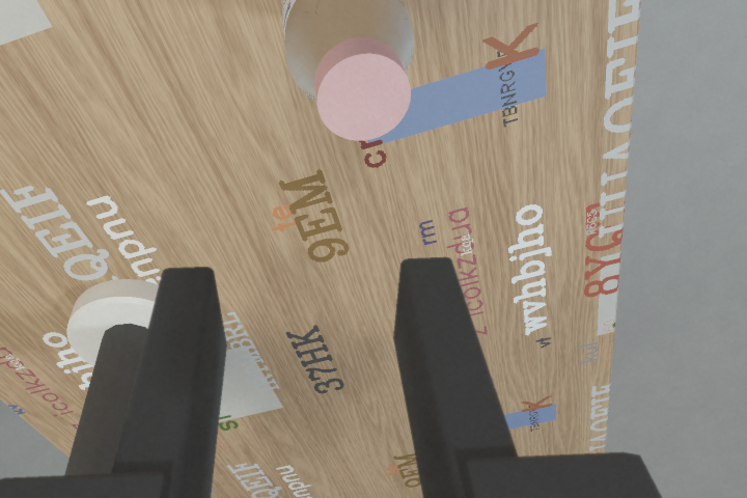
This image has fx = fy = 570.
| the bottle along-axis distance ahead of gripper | 10 cm |
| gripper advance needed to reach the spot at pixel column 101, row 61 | 23 cm |
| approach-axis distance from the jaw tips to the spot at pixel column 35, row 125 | 23 cm |
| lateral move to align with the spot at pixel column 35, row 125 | Left by 15 cm |
